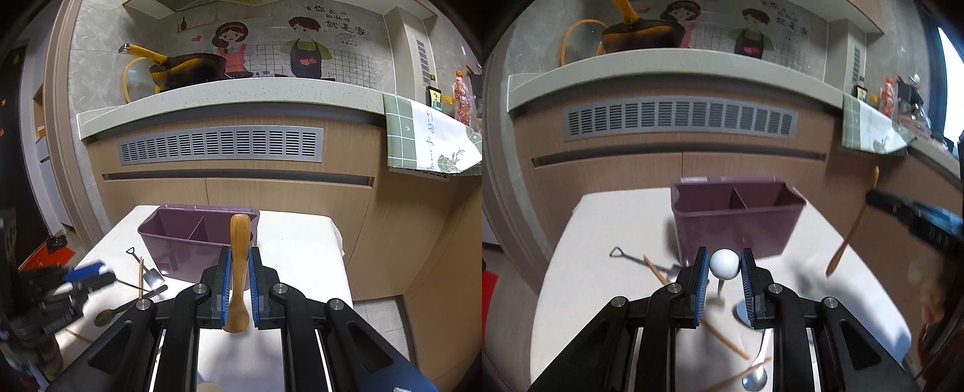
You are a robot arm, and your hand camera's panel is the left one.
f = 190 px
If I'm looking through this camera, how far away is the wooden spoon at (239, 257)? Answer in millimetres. Somewhere near 118mm.
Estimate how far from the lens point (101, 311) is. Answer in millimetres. 221mm or so.
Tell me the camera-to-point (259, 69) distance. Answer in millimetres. The depth is 752mm.
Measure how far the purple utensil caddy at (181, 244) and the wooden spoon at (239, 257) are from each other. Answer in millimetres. Just about 163mm.
